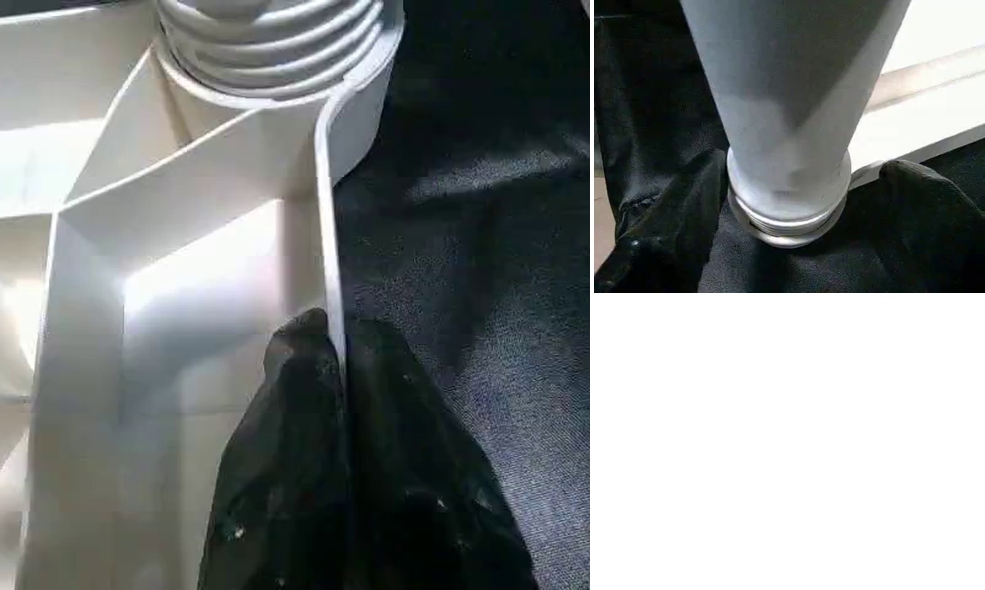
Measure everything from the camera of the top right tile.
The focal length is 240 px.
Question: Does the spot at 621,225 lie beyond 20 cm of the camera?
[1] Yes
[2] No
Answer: 2

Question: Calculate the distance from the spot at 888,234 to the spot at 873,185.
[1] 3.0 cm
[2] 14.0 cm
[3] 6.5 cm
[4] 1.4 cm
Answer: 1

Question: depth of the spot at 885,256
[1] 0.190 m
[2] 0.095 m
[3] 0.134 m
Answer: 3

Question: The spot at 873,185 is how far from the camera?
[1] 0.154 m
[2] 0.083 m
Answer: 1

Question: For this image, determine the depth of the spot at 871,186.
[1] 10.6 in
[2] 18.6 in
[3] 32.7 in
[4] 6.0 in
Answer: 4

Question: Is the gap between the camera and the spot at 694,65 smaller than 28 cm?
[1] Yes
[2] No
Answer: 1

